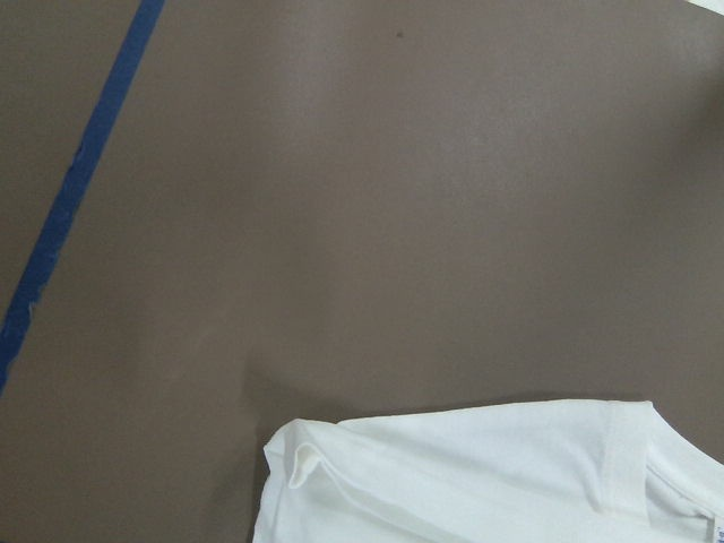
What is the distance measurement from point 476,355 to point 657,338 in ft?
0.385

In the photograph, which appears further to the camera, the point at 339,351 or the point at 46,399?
the point at 339,351

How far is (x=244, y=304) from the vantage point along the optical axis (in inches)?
9.44

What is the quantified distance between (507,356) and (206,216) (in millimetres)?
166

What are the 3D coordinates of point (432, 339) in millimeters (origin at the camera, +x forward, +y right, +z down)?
(263, 35, 33)

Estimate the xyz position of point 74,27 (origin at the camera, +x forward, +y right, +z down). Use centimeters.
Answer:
(23.8, -13.1, -11.2)

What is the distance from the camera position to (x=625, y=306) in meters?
0.300

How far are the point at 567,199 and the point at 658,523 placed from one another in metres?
0.182

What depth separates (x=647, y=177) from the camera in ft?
1.054

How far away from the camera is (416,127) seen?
0.281 meters

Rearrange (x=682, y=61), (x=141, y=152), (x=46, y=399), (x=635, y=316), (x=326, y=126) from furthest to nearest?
(x=682, y=61) → (x=635, y=316) → (x=326, y=126) → (x=141, y=152) → (x=46, y=399)

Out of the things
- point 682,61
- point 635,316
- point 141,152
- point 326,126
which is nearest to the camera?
point 141,152

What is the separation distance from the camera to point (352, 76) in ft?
0.903

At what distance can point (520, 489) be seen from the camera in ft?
0.857

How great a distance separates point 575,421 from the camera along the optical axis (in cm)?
27.7

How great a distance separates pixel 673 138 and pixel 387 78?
19.2 centimetres

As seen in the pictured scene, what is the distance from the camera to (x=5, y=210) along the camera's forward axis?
8.59 inches

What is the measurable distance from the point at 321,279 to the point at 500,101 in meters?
0.149

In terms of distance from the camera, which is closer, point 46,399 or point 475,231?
point 46,399

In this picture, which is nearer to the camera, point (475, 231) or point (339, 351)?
point (339, 351)

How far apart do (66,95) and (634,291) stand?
31.0cm

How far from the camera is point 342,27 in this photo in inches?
10.95

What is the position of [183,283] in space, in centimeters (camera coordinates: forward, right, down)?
(23.4, -7.9, 0.4)
